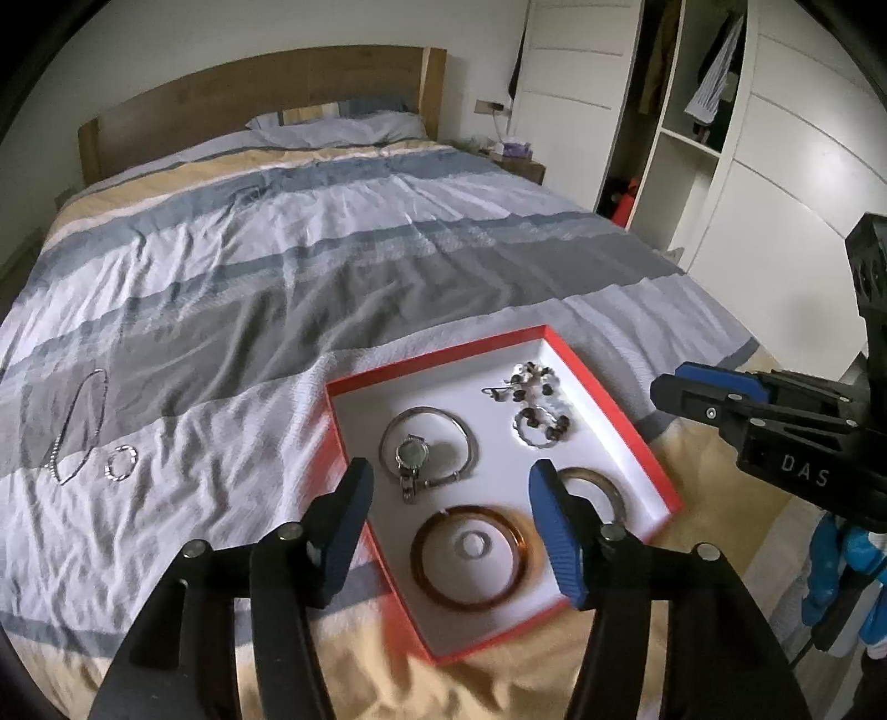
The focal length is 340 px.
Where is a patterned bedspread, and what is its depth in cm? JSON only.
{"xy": [241, 278], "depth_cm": 38.1}
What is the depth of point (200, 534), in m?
0.173
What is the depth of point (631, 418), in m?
0.285
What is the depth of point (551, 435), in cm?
26.6
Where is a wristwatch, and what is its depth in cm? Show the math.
Position in the image: (411, 453)
Endpoints: (401, 487), (417, 435)
Apparent size = sqrt((417 - 401)^2 + (487 - 435)^2) = 54 px
True size: about 4.0 cm
Depth = focal length * true size / apparent size = 340 * 4.0 / 54 = 25.2 cm
